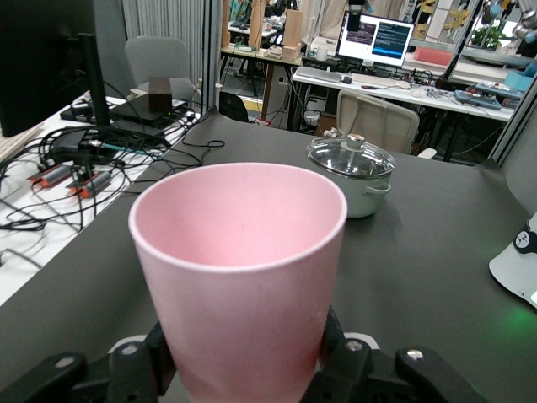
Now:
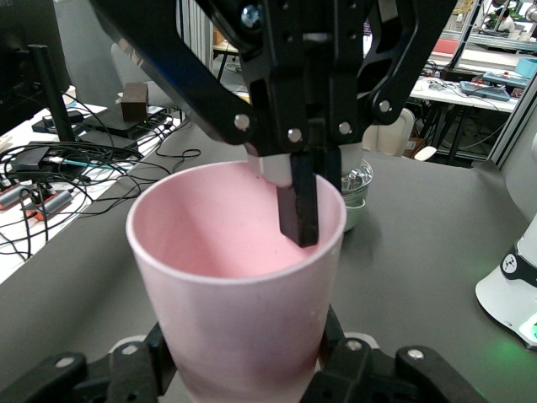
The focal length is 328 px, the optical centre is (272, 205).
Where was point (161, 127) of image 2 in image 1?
[184, 119]
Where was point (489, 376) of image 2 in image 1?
[507, 335]
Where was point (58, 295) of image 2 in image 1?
[115, 261]
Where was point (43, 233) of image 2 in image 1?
[92, 207]
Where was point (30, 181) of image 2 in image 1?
[72, 162]
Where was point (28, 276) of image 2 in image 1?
[84, 244]
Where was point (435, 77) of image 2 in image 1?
[431, 85]
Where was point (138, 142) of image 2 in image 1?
[165, 132]
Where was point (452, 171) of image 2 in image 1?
[456, 168]
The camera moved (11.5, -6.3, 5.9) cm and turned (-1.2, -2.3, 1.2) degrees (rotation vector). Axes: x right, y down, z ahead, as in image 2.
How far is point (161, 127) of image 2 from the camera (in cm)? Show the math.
Same point in image 1: (184, 119)
Lens distortion: small
Without the rotation = (184, 119) rotated by (1.2, 2.3, -1.2) degrees = (196, 114)
Disparity in x = 196 - 161 = 35 px
Pixels from centre = 196 - 272 = -76 px
Depth = (focal length · move right - pixels from centre · move ahead) / disparity = (328 · 11.5 - (-76) · 5.9) / 35 = (3772 - (-448.4)) / 35 = 4220.4 / 35 = 120.6 cm
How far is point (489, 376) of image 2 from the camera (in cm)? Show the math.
Same point in image 1: (507, 335)
Lens distortion: small
Without the rotation = (507, 335) rotated by (1.2, 2.3, -1.2) degrees = (528, 326)
Disparity in y = 326 - 376 = -50 px
Pixels from centre = 326 - 205 = 121 px
Depth = (focal length · move down - pixels from centre · move ahead) / disparity = (328 · (-6.3) - 121 · 5.9) / (-50) = (-2066.4 - 713.9) / (-50) = -2780.3 / (-50) = 55.6 cm
